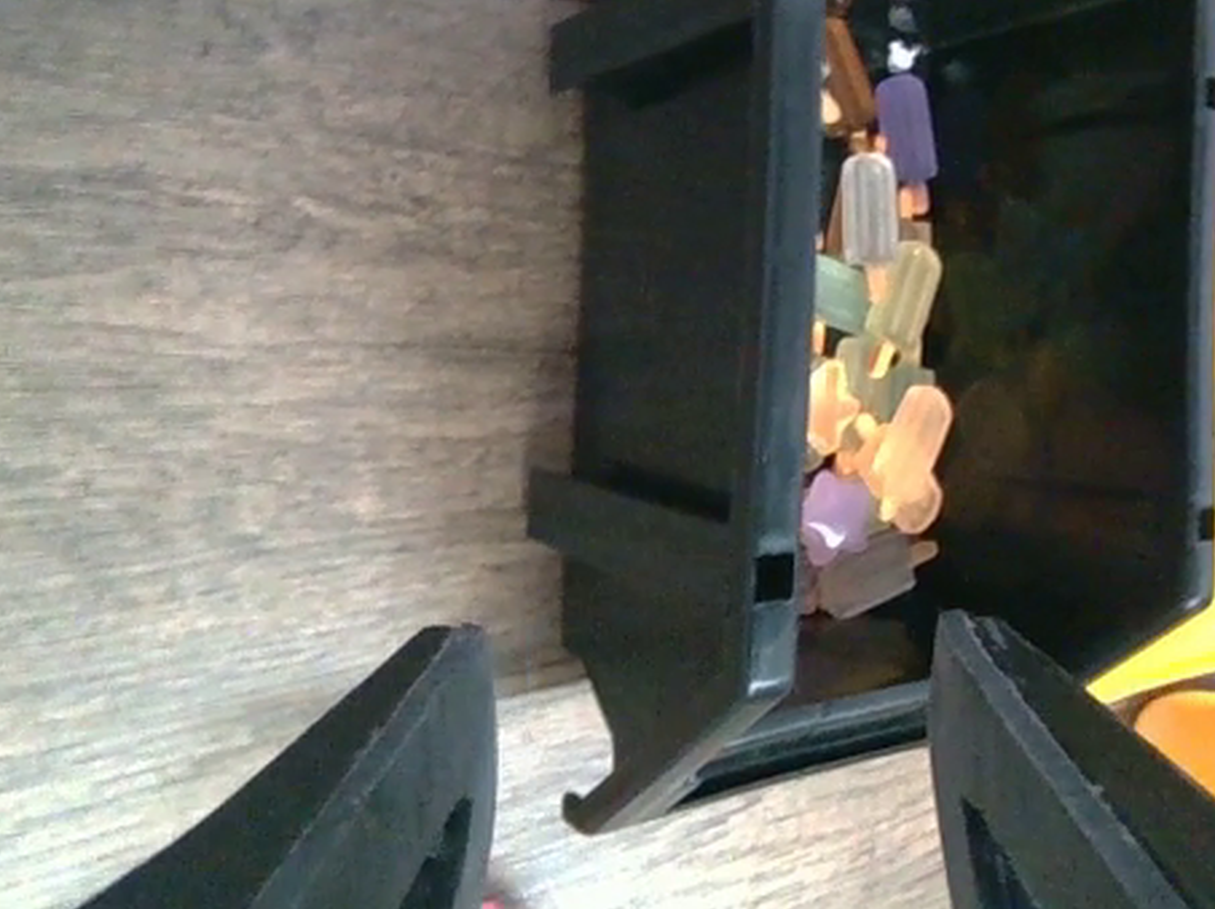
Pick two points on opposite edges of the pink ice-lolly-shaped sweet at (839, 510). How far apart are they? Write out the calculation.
Physical span ≈ 1.8 cm
Edge pixels: (839, 475), (839, 553)
Span in the image = 553 - 475 = 78 px
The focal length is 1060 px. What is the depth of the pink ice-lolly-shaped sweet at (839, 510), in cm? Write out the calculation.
Distance = focal length × physical span / span in the image = 1060 × 1.8 / 78 = 24.5 cm
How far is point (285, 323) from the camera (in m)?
0.188
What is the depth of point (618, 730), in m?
0.190
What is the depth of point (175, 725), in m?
0.177
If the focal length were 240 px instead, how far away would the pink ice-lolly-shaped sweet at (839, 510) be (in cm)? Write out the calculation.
Distance = focal length × physical span / span in the image = 240 × 1.8 / 78 = 5.5 cm
